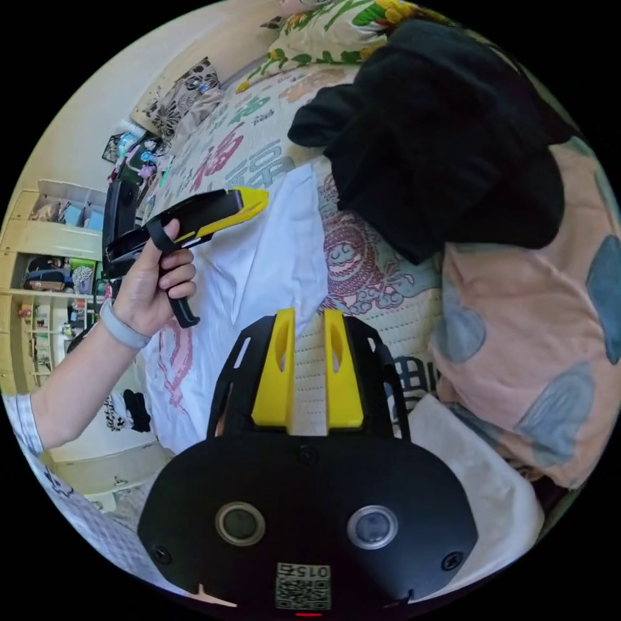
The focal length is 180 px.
Query: How far does the camera sit from the surface at (360, 294)? Measure in meters.
Result: 0.184 m.
Query: Hey, which is nearer the camera, the surface at (304, 160) or the surface at (213, 165)?
Result: The surface at (304, 160).
Query: camera to the surface at (325, 174) distance pls
Measure in meters.
Result: 0.203 m.
